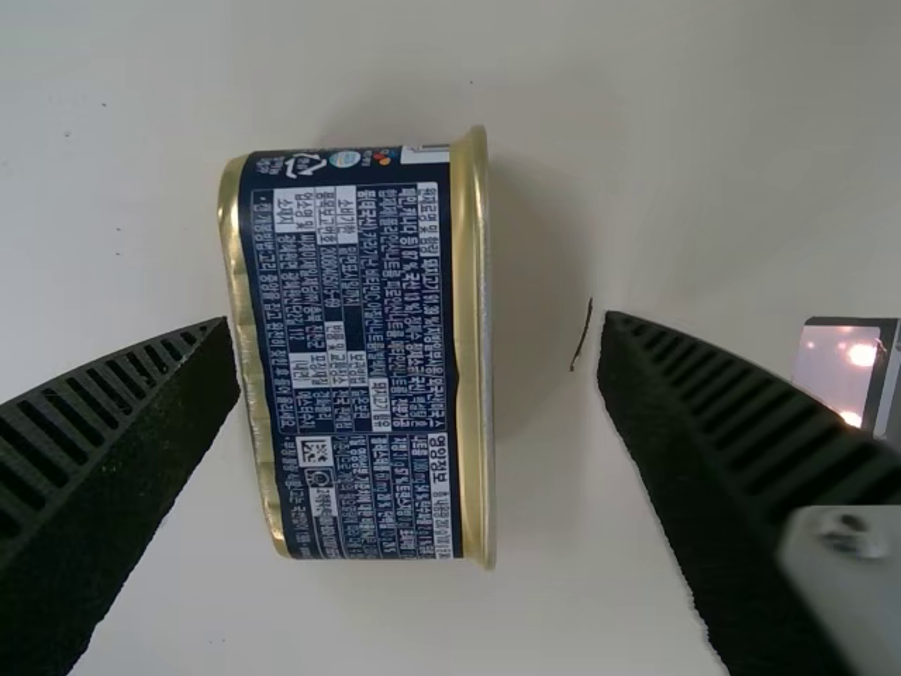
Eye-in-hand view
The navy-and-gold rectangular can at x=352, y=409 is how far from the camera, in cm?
11.0 centimeters.
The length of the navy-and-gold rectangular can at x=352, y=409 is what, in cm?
8.8 centimeters.
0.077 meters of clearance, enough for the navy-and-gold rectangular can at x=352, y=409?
Yes.
